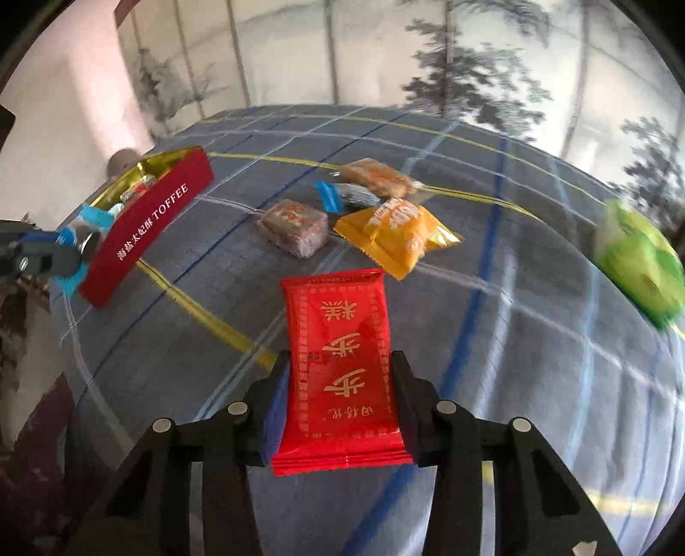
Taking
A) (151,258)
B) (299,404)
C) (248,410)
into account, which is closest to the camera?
(248,410)

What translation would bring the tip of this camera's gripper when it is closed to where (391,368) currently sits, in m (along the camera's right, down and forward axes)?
(0.019, -0.006, -0.028)

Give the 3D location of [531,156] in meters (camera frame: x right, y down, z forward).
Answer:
(0.330, -0.236, 0.326)

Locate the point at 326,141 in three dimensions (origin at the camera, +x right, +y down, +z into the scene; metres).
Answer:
(-0.022, -0.215, 0.334)

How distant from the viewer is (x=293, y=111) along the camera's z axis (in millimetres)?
491

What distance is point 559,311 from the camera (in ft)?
0.458

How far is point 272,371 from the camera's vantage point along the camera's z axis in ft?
0.314

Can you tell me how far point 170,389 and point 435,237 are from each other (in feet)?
0.630

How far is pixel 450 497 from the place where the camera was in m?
0.041

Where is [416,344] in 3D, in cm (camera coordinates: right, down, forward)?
(4.1, 2.9, 13.8)

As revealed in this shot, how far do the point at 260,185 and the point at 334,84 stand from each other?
38.71 inches

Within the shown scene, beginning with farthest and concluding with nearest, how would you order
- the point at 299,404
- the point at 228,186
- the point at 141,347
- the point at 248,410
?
1. the point at 228,186
2. the point at 141,347
3. the point at 299,404
4. the point at 248,410

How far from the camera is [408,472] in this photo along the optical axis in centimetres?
9.7

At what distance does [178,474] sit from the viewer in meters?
0.049

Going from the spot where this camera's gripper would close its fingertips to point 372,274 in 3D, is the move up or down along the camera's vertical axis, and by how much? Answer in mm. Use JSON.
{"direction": "up", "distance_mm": 45}

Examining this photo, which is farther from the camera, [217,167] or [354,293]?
[217,167]

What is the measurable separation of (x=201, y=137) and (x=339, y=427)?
629 millimetres

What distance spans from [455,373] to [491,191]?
18.9cm

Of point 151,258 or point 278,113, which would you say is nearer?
point 151,258

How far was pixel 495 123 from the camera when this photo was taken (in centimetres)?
68.3

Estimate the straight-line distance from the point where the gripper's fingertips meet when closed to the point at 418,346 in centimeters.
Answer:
4.2

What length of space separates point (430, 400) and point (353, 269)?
11.2 cm

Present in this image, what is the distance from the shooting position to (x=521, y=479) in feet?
0.135

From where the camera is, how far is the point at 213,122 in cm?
54.7

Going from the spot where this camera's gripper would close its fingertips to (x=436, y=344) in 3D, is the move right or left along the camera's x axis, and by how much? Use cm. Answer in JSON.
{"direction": "right", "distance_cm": 5.1}

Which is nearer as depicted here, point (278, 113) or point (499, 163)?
point (499, 163)

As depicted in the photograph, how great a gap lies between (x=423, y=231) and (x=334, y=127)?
1.094 feet
